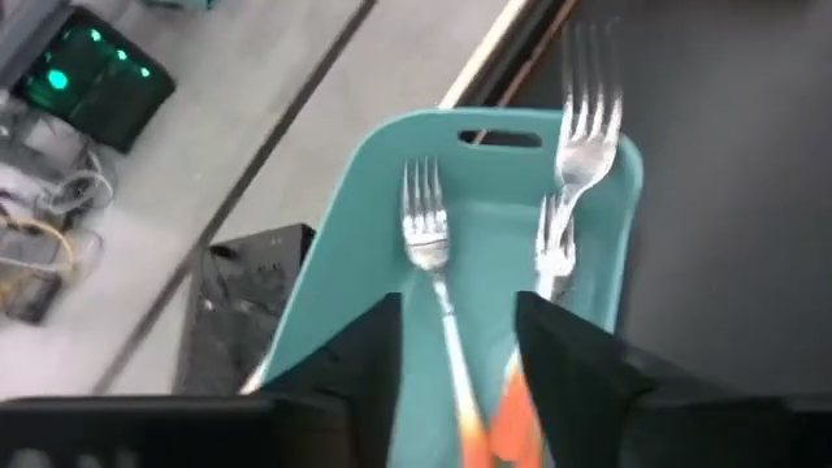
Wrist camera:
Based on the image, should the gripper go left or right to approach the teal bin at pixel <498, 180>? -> right
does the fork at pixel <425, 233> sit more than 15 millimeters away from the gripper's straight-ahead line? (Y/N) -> Y
